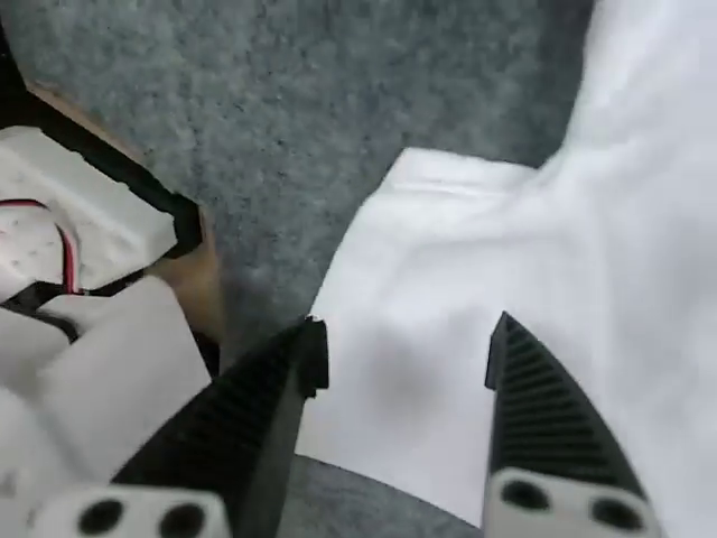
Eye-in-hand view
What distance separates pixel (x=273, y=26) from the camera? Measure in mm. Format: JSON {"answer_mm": 118}
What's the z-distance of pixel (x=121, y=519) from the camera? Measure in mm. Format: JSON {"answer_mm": 72}
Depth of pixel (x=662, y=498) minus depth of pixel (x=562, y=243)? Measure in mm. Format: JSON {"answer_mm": 29}
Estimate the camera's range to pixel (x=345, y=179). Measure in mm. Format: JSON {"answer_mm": 132}
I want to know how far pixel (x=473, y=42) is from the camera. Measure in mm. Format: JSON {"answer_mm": 109}
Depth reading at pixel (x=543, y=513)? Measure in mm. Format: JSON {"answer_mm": 73}
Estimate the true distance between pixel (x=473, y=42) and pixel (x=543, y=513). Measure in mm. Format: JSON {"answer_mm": 91}
